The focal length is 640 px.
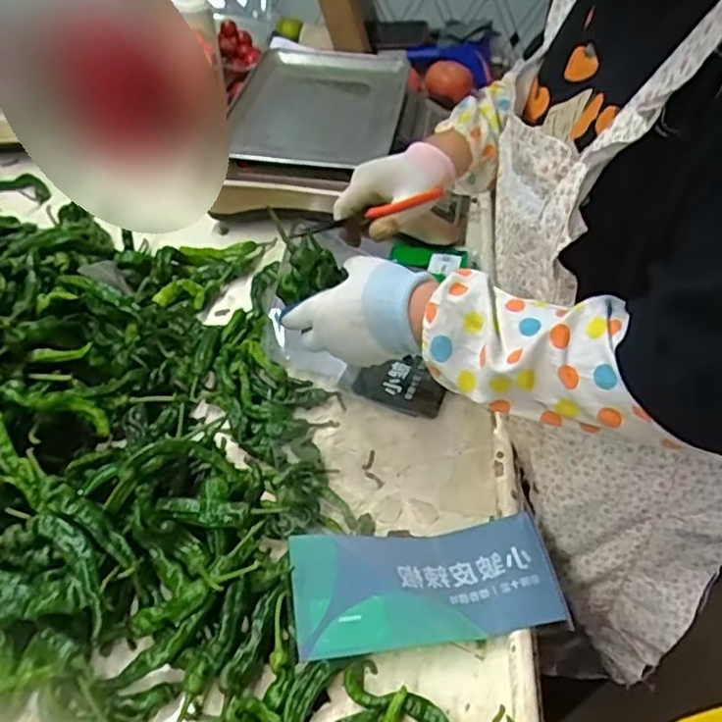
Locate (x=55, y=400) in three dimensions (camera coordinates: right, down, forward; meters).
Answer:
(-0.278, 0.036, 0.585)

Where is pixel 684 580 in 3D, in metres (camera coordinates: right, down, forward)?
(0.306, 0.208, 0.609)

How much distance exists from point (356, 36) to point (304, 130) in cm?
28.9

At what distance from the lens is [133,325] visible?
0.691 meters

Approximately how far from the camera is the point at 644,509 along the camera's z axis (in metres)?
0.578

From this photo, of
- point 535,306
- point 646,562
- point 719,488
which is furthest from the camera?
point 646,562

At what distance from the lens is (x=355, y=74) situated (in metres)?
1.069

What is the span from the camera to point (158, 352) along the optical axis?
27.72 inches

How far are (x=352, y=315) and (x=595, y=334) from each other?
0.189 m

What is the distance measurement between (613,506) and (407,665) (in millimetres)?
233

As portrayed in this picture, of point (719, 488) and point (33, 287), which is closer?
point (719, 488)

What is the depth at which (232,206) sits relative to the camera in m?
0.888

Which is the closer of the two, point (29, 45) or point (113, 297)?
point (113, 297)

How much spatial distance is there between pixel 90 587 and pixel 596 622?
1.707 ft

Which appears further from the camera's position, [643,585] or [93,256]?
[93,256]

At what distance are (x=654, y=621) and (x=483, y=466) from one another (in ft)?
0.718

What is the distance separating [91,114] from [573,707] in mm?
1341

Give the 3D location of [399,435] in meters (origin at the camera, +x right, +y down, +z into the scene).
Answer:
(0.042, 0.080, 0.692)

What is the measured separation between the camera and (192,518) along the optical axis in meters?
0.556

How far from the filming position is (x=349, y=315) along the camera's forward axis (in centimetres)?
52.2

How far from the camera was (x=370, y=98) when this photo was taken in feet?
3.494

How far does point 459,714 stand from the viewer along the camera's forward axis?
0.502 meters

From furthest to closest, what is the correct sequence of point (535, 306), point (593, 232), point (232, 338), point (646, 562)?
point (232, 338), point (646, 562), point (535, 306), point (593, 232)
